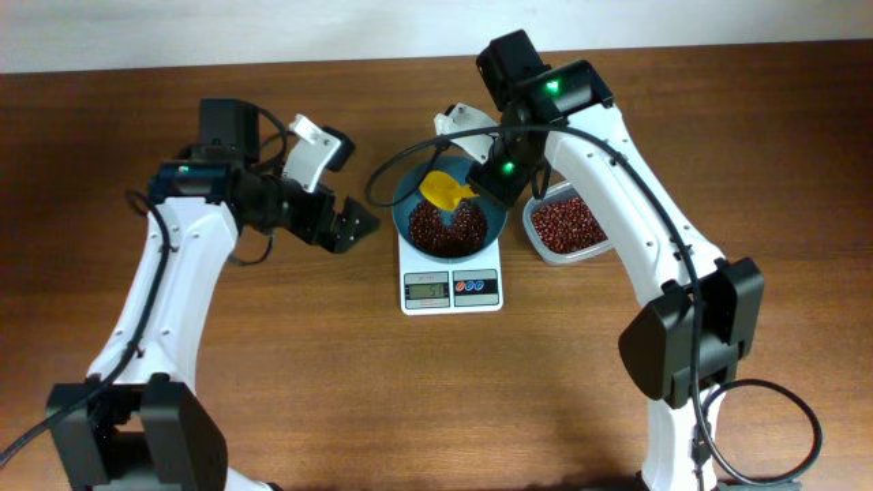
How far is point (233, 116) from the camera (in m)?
0.62
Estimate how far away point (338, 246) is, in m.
0.71
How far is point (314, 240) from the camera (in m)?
0.70
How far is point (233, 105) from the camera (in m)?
0.62
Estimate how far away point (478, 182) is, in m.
0.72
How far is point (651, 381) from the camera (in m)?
0.53
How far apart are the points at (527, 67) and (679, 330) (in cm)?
30.5
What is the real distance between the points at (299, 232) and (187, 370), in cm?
27.7
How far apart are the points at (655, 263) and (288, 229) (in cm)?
42.3
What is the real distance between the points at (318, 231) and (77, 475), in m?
0.34
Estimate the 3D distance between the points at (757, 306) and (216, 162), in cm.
48.0
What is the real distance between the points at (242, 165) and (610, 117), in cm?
34.3
